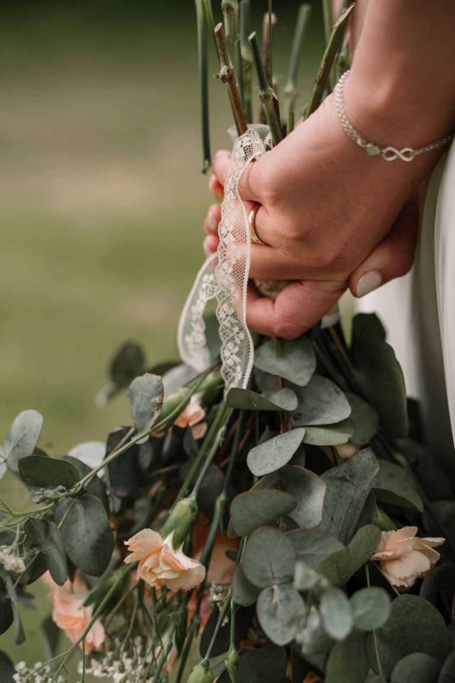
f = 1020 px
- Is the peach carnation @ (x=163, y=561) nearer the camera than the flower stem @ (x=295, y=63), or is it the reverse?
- The peach carnation
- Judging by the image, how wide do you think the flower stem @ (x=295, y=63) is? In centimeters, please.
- 0.5 centimeters
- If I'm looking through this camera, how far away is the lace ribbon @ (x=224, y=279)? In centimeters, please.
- 56.1 centimeters
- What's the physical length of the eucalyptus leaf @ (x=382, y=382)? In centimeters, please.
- 6.7 centimeters
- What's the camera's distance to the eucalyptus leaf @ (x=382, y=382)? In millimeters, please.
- 570 millimeters
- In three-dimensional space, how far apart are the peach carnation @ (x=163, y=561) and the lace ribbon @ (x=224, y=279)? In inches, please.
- 6.6 inches
